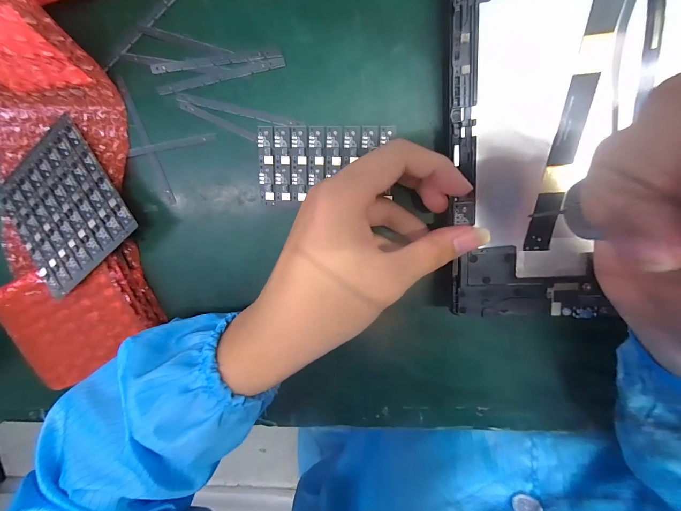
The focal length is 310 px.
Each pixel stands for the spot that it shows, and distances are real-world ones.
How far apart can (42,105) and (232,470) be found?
1.20 metres

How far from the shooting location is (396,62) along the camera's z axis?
196 mm

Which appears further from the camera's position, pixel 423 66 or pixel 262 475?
pixel 262 475

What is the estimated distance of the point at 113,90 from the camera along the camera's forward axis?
0.716 feet

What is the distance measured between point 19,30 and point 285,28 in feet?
0.50

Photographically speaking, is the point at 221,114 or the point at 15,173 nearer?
the point at 221,114

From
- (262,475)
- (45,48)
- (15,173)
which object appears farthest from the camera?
(262,475)

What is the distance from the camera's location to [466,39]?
0.550 ft

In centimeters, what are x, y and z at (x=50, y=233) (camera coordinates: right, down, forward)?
(-22.1, -1.7, 23.6)

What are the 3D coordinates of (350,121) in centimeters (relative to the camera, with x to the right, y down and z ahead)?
(0.7, -9.0, 20.8)

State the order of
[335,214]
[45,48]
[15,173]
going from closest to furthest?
[335,214]
[45,48]
[15,173]

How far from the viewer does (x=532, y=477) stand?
9.91 inches

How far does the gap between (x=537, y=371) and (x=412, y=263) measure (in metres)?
0.14

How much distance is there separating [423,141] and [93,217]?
24.2 centimetres

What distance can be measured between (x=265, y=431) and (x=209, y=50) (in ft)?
4.08

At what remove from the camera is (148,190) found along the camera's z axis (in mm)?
238

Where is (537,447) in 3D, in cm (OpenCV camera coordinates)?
(17.0, 16.6, 26.7)

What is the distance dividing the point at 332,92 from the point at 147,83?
0.435 feet

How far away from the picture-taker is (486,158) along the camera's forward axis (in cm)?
17.7

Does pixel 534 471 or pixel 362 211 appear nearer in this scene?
pixel 362 211

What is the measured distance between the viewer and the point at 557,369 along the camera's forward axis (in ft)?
0.71

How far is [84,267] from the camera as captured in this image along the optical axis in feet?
0.76

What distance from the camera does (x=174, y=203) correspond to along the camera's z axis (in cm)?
23.9
